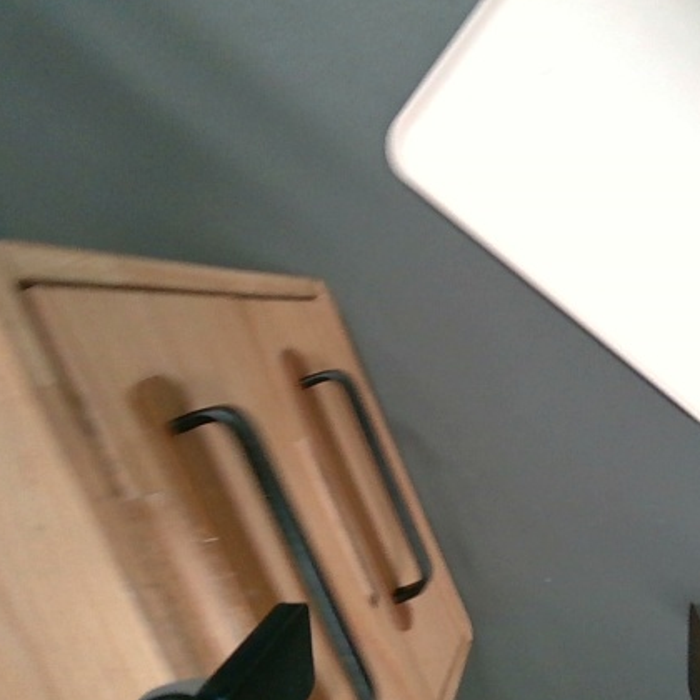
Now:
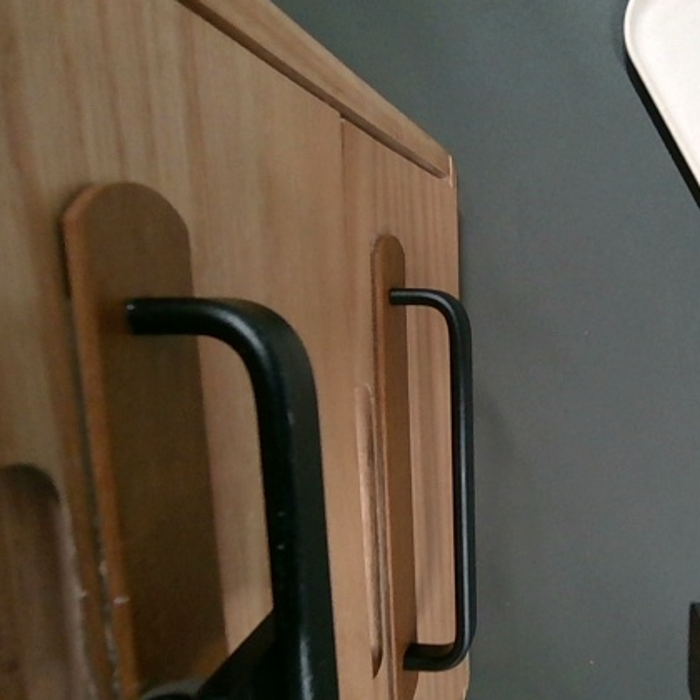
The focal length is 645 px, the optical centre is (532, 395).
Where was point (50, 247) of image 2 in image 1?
[139, 410]
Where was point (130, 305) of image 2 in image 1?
[173, 422]
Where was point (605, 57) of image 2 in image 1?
[389, 182]
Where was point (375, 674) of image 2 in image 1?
[375, 606]
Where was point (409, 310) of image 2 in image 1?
[317, 387]
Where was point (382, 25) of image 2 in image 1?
[242, 215]
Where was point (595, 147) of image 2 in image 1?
[408, 239]
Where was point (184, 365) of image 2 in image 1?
[202, 443]
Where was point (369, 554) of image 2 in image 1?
[342, 533]
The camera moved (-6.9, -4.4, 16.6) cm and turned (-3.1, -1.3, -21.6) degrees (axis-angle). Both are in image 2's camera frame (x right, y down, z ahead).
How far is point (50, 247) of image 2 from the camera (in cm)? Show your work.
Same point in image 1: (139, 410)
Lens distortion: small
Without the rotation = (139, 410) rotated by (3.1, 1.3, 21.6) degrees = (184, 234)
Disparity in x = 184 - 50 = 134 px
Pixels from centre = 184 - 532 = -348 px
Depth = (focal length × move right - pixels from centre × move ahead) / disparity = (645 × (-6.9) - (-348) × 16.6) / 134 = (-4450.5 - (-5776.8)) / 134 = 1326.3 / 134 = 9.9 cm
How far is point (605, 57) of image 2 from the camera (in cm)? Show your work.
Same point in image 1: (389, 182)
Lens distortion: small
Without the rotation = (389, 182) rotated by (3.1, 1.3, 21.6) degrees = (497, 108)
Disparity in x = 497 - 605 = -108 px
Pixels from centre = 497 - 532 = -35 px
Depth = (focal length × move right - pixels from centre × move ahead) / disparity = (645 × (-6.9) - (-35) × 16.6) / (-108) = (-4450.5 - (-581)) / (-108) = -3869.5 / (-108) = 35.8 cm
